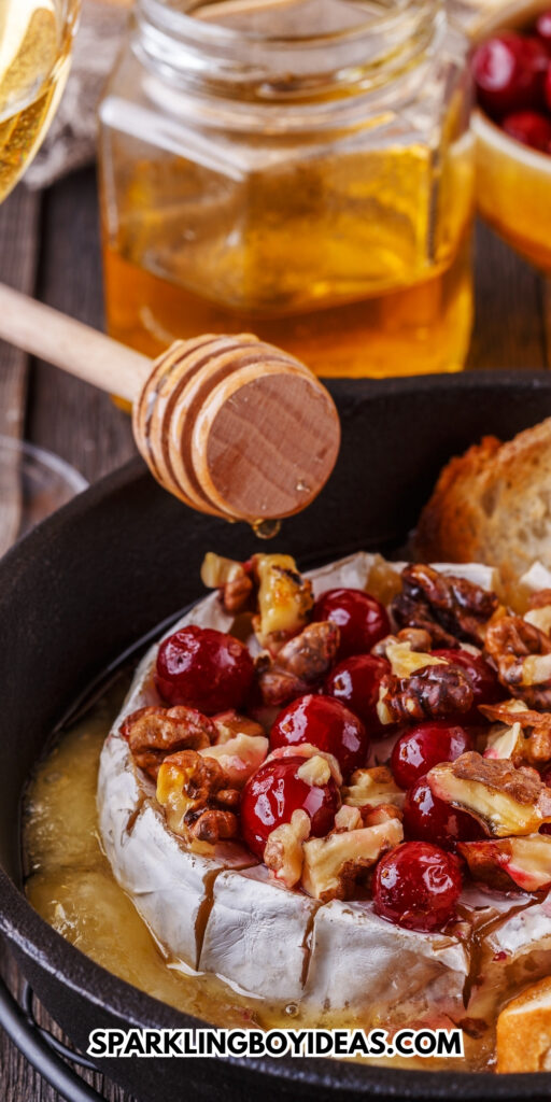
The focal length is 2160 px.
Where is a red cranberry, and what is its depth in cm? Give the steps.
Location: (284, 800)
Opposite edges: (241, 813), (337, 788)
Span in pixels = sqrt((337 - 241)^2 + (813 - 788)^2) = 99 px
Real span: about 1.8 cm
Depth = focal length * real span / span in pixels = 2160 * 1.8 / 99 = 39.3 cm
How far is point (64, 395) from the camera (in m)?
0.625
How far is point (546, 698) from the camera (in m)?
0.413
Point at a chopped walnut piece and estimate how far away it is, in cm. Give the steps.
Location: (443, 606)
Opposite edges: (399, 593), (488, 621)
Span in pixels = sqrt((488 - 399)^2 + (621 - 593)^2) = 93 px
Real span: about 1.9 cm
Depth = focal length * real span / span in pixels = 2160 * 1.9 / 93 = 44.1 cm
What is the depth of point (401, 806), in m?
0.395
